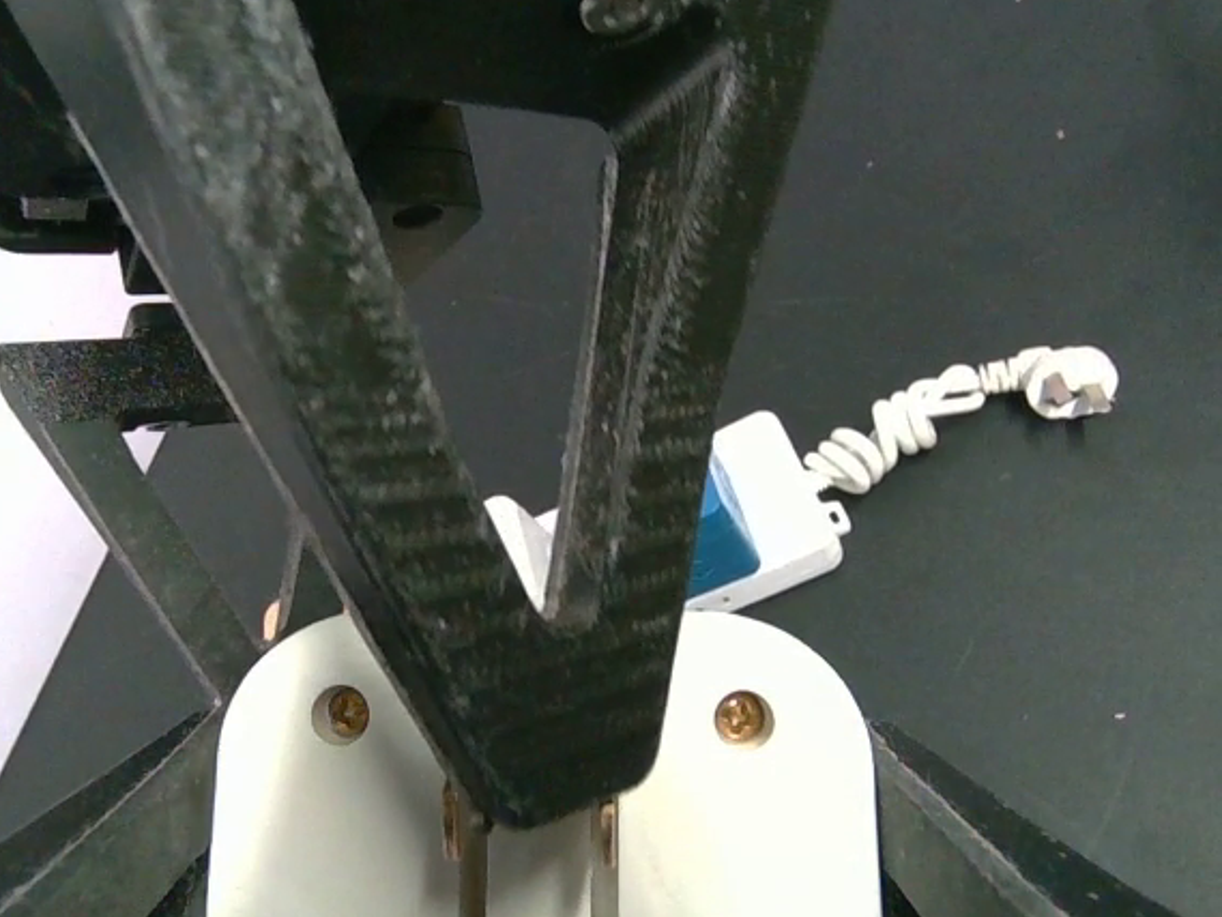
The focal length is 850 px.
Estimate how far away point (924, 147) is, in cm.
47.3
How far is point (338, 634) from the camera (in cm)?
8.8
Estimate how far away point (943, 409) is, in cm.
37.2
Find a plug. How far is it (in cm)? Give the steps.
Pixel: (1072, 385)
Endpoints: (1066, 348), (1076, 418)
Size in the image = √((1076 - 1066)² + (418 - 348)²) = 71 px
Physical size ≈ 3.1 cm
Depth = focal length × physical size / size in the image = 850 × 3.1 / 71 = 37.1 cm
